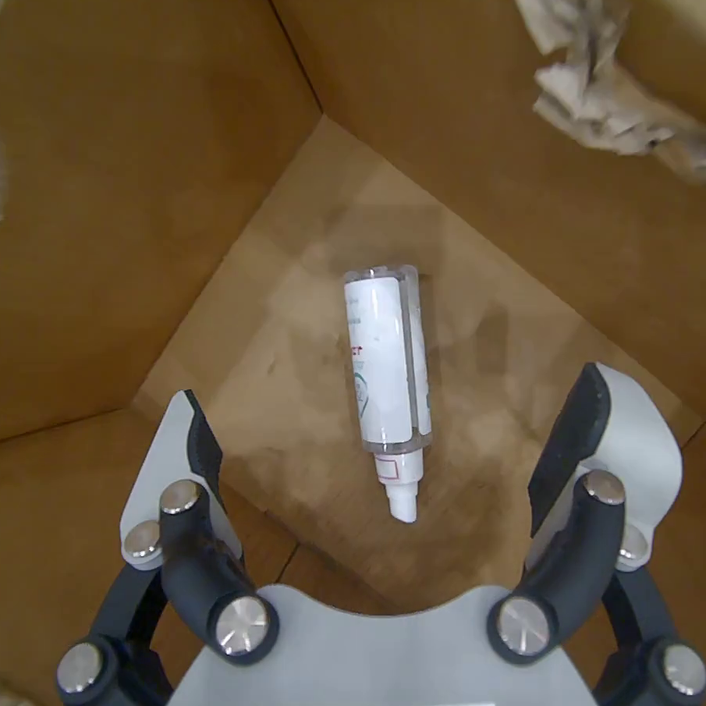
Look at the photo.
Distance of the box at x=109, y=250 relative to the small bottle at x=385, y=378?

roughly 133mm

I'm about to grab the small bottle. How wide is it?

My estimate is 38mm.

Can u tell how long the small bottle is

Roughly 138mm at its longest.

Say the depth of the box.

It's roughly 153mm from the lens.

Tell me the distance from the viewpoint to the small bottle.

The depth is 192mm.

